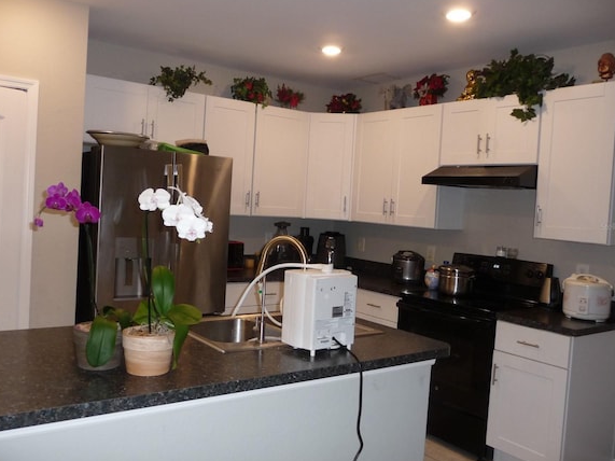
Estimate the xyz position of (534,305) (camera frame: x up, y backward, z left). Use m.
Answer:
(-0.46, -3.42, -1.40)

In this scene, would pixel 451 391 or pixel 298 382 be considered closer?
pixel 298 382

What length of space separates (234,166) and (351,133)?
1.01 m

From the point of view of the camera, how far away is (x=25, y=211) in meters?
2.91

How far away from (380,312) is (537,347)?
1.12 metres

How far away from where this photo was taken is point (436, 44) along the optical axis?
3458mm

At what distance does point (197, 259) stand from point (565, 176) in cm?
221

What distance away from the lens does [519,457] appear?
307 cm

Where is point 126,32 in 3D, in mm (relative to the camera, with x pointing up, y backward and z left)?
(1281, -3531, 1173)

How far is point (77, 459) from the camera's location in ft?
4.58

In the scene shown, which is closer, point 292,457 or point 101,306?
point 292,457

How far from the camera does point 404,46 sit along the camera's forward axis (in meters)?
3.54

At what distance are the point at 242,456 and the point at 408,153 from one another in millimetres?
2770

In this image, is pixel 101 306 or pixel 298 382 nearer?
pixel 298 382

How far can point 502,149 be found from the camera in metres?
3.39

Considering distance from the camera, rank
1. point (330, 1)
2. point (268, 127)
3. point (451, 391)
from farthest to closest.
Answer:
point (268, 127), point (451, 391), point (330, 1)

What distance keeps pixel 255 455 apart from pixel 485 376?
1.89 meters

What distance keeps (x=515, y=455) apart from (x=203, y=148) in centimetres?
259

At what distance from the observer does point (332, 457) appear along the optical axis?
74.6 inches

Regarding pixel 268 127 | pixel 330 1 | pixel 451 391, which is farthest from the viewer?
pixel 268 127

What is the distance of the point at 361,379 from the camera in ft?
6.06

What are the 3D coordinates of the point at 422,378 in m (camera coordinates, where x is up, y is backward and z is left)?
(-0.57, -2.13, -0.44)

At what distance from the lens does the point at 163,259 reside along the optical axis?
129 inches
